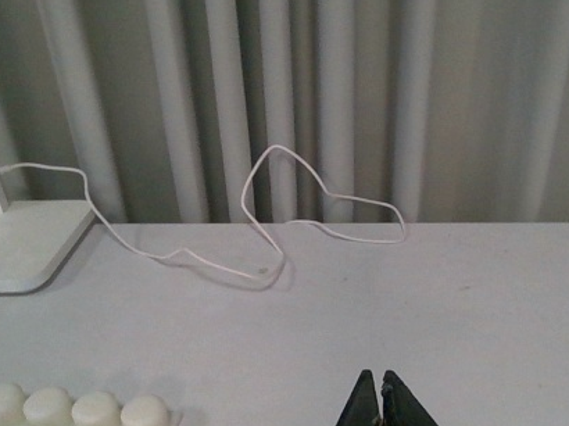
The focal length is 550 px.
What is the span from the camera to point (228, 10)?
528 mm

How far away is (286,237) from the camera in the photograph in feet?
1.864

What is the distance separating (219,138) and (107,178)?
0.133 metres

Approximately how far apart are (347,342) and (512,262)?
0.640 ft

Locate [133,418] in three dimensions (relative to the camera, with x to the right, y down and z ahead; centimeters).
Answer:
(-9.0, 12.3, 32.7)

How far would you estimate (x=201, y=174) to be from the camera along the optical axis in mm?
629

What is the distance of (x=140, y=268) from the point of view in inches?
20.80

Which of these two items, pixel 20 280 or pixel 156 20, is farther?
pixel 156 20

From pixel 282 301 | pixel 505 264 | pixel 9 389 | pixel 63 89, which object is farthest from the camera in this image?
pixel 63 89

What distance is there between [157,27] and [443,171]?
330mm

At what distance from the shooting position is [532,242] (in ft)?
1.765

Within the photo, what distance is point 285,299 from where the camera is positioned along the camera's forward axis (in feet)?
1.548

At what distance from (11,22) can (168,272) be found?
30.9 centimetres

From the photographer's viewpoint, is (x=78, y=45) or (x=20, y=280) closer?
(x=20, y=280)

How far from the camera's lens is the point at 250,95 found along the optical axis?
581 millimetres

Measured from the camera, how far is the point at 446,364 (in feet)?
1.270

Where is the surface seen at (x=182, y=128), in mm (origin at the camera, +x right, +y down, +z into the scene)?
(-106, -88, 598)

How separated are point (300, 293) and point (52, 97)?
14.15 inches

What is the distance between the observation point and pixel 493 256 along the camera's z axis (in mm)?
519

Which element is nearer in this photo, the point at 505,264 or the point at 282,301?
the point at 282,301

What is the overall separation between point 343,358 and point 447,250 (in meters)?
0.190

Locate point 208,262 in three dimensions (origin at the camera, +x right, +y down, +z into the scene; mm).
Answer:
(-71, 48, 527)

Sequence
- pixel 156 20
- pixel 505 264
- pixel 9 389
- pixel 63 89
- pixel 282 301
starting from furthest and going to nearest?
pixel 63 89
pixel 156 20
pixel 505 264
pixel 282 301
pixel 9 389
